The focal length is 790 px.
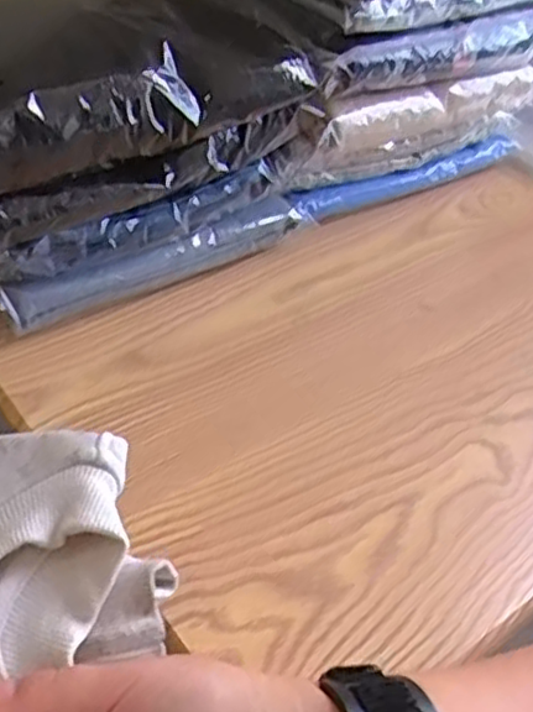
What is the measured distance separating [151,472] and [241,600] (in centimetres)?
9.7

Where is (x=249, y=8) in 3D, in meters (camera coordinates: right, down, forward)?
(-0.014, -0.278, 0.625)

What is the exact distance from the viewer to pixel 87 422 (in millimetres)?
499

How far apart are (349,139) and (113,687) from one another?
0.467 m

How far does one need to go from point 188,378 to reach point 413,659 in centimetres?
22.5

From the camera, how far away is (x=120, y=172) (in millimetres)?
524

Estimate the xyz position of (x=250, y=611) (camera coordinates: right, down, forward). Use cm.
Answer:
(-0.9, 13.3, 41.6)

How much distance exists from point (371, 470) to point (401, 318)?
146 millimetres

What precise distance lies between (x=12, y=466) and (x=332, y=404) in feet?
0.812

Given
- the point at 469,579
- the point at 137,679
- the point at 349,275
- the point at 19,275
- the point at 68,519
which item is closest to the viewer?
the point at 137,679

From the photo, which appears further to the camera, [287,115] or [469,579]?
[287,115]

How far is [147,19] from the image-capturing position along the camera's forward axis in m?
0.533

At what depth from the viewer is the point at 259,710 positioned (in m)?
0.278

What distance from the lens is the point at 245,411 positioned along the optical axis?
1.718ft

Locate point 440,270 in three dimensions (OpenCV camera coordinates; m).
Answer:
(0.140, -0.070, 0.652)

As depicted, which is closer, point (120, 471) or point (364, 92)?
point (120, 471)

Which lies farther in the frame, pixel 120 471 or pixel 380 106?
pixel 380 106

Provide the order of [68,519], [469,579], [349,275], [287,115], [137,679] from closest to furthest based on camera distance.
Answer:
[137,679] → [68,519] → [469,579] → [287,115] → [349,275]

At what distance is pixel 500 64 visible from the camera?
689 millimetres

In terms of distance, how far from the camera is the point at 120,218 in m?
0.541

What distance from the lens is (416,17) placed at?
59.4 centimetres

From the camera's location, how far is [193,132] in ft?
1.695

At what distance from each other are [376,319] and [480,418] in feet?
0.346
